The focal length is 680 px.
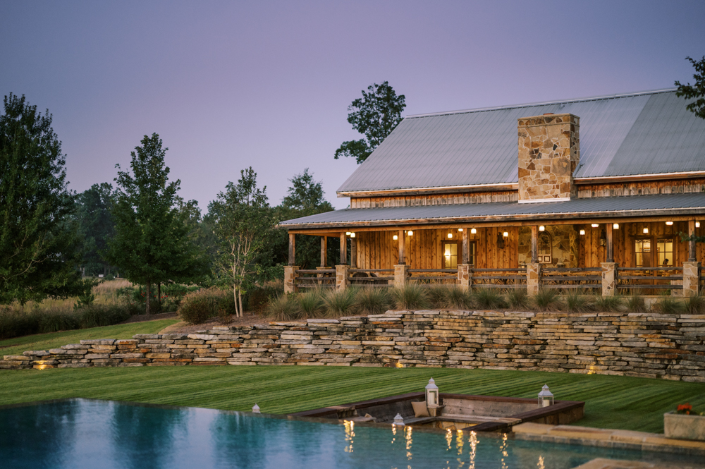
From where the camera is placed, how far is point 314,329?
55.4 ft

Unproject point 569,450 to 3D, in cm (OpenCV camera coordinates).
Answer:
(242, 240, 757)

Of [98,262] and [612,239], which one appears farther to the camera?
[98,262]

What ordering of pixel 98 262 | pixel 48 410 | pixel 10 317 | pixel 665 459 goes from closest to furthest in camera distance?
pixel 665 459
pixel 48 410
pixel 10 317
pixel 98 262

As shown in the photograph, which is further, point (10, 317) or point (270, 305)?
point (10, 317)

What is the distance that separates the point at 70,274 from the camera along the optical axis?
77.2ft

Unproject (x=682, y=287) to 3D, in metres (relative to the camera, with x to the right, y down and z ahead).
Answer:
(8.22, 1.32, 17.00)

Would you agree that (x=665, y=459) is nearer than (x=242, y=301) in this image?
Yes

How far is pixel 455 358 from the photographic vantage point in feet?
52.3

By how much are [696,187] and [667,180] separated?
807 mm

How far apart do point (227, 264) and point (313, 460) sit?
14.2 meters

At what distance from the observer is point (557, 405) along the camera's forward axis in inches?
396

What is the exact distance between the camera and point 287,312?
1778 cm

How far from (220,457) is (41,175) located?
18.9 meters

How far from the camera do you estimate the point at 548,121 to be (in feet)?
70.1

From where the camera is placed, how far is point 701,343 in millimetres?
13883

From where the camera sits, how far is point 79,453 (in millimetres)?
8109

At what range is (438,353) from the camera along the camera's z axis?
635 inches

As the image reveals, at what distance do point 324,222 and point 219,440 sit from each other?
43.6 ft

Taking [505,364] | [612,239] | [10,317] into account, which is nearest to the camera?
[505,364]

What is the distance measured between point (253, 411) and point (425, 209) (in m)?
13.1

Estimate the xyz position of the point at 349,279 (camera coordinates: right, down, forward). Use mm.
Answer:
(-96, 1369, 20688)

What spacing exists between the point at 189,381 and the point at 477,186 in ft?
40.9
